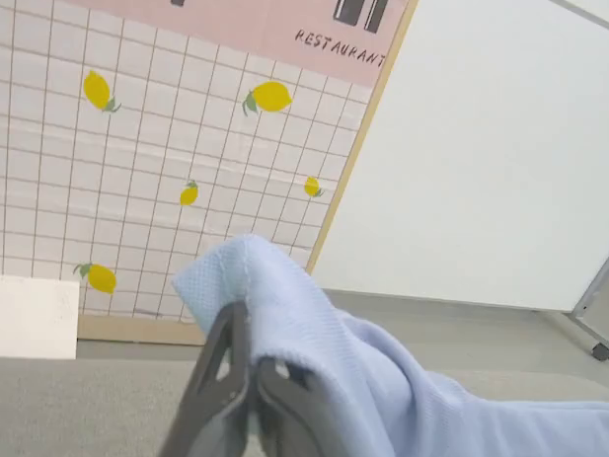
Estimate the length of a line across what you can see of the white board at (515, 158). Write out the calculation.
Actual size ≈ 72.7 cm
Edge pixels: (450, 299), (581, 17)
Size in pixels = √((581 - 450)² + (299 - 17)²) = 311 px
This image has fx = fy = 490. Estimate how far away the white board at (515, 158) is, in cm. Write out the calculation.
Depth = focal length · actual size / size in pixels = 490 · 72.7 / 311 = 114.5 cm
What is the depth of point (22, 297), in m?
0.80
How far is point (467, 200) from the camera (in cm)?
120.1
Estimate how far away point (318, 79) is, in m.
0.78
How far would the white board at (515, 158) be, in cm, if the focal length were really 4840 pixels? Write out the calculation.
Depth = focal length · actual size / size in pixels = 4840 · 72.7 / 311 = 1131.4 cm
